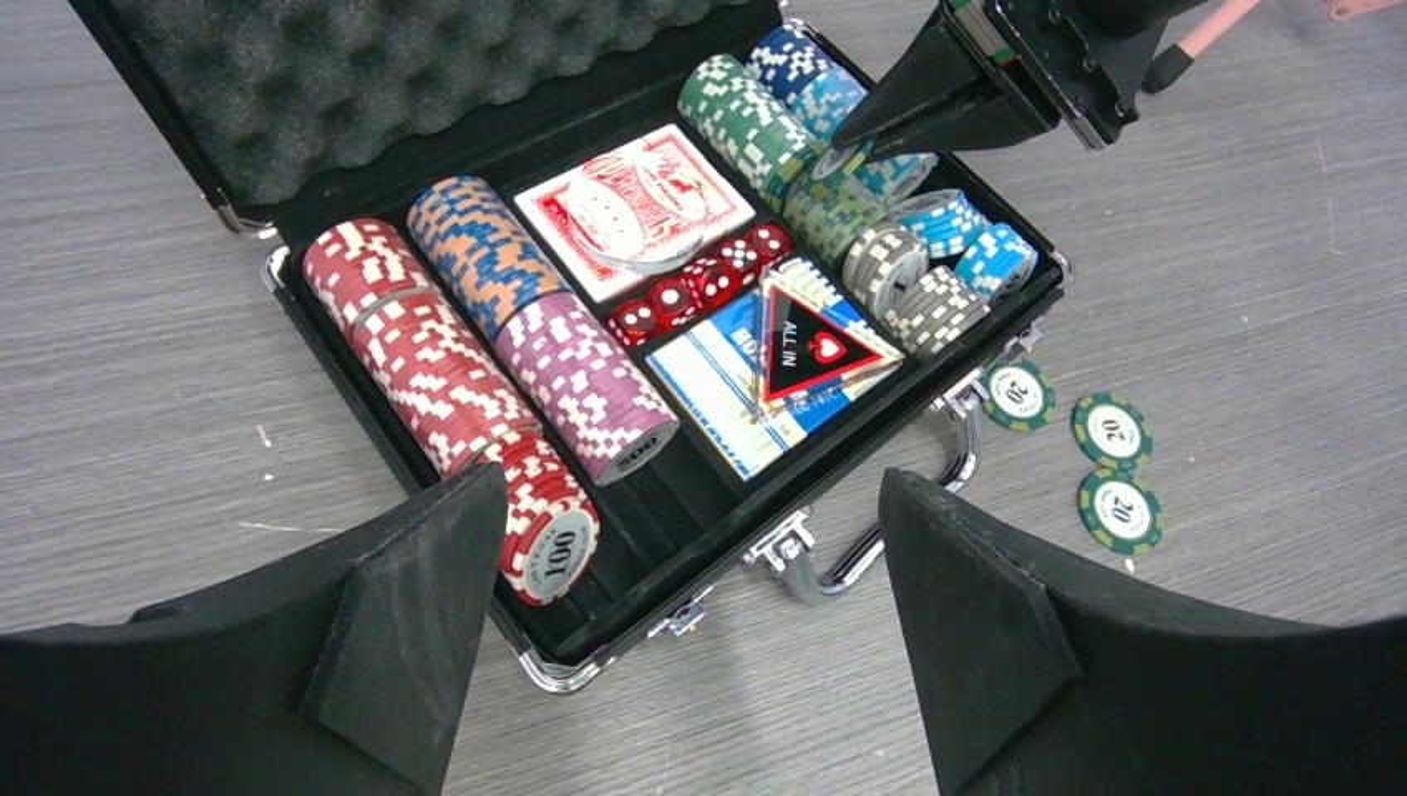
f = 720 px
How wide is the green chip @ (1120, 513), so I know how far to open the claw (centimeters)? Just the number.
4.0
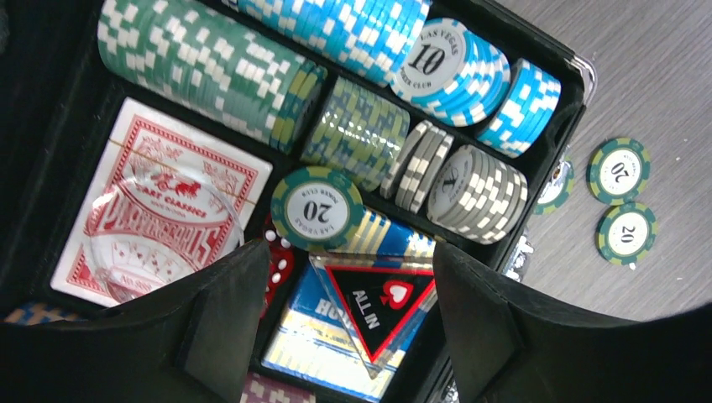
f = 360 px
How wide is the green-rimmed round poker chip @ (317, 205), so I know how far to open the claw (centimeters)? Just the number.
3.9
